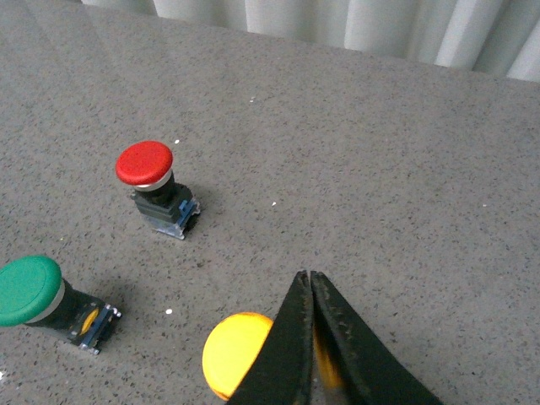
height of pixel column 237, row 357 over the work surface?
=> It's 7.7 cm up.
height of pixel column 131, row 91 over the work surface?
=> Its height is 0.0 cm.
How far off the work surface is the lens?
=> The camera is at 23.7 cm.
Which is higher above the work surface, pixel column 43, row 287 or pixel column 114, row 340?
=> Pixel column 43, row 287 is higher.
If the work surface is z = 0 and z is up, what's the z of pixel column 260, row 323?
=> Its height is 7.7 cm.
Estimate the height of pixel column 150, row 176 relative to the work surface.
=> Its height is 7.6 cm.
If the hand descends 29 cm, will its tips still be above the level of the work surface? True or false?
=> false
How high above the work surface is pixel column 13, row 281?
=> Its height is 7.9 cm.
